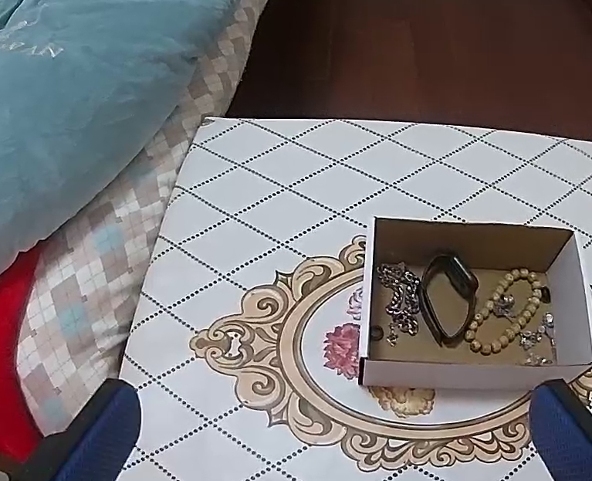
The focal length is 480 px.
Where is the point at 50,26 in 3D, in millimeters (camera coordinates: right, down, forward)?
(-265, -225, 419)

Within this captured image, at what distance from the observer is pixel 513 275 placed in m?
0.390

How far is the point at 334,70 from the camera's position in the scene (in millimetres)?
1244

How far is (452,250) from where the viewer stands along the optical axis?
38.6cm

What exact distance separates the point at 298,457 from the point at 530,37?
4.811ft

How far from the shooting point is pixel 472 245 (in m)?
0.376

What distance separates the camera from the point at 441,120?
1.112 m

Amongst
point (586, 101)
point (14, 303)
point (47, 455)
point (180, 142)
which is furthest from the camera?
point (586, 101)

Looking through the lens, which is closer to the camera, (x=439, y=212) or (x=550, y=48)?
(x=439, y=212)

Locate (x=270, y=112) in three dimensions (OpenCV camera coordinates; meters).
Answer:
(-0.067, -0.324, 1.171)

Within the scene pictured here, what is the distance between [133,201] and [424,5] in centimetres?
134.7

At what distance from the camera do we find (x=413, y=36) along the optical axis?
1.311m

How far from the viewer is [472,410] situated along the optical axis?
342 mm

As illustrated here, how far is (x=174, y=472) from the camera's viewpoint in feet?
1.107

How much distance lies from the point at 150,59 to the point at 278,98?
773 mm

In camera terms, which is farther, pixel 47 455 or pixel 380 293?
pixel 380 293

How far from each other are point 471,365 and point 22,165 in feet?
1.281

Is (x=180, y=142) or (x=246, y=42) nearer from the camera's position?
(x=180, y=142)

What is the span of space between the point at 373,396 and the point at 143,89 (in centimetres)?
36.1

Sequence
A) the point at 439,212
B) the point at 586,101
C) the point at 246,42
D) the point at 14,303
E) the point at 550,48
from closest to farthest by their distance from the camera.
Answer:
the point at 14,303
the point at 439,212
the point at 246,42
the point at 586,101
the point at 550,48

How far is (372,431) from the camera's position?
13.49 inches

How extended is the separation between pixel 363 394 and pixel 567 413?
0.287 meters

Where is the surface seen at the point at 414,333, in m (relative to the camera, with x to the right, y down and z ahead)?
(0.097, 0.077, 0.379)
